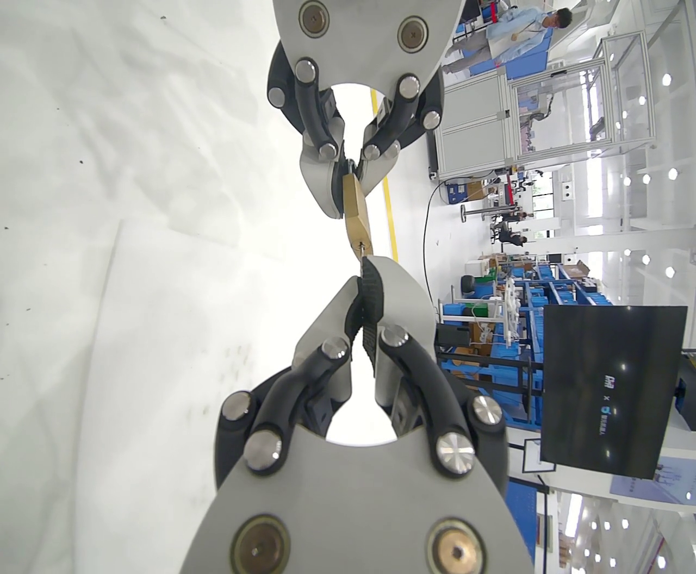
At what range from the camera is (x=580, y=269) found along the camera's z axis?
495.6cm

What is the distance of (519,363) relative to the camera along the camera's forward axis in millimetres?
2021

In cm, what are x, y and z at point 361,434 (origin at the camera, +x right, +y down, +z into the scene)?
(1.7, 24.6, 39.2)

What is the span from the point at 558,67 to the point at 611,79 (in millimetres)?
522

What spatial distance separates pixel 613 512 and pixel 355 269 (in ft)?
23.896

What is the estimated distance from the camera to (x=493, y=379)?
2.451m

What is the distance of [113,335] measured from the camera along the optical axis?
160mm

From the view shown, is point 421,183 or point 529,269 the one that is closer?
point 421,183

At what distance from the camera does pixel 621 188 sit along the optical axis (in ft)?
16.017

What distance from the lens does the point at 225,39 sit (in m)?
0.230

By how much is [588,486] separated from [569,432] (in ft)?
3.449

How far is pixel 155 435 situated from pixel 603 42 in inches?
153.55

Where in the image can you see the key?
(360, 251)

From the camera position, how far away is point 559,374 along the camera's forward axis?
74.46 inches

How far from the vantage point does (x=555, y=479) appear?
2.401 metres

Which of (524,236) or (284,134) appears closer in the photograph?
(284,134)

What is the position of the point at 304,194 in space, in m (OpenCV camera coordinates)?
(-0.056, -0.099, 0.314)

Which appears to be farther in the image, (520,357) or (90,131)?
(520,357)
